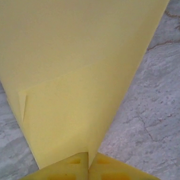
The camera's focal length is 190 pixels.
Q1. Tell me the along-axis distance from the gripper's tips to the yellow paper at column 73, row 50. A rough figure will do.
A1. 0.03 metres.

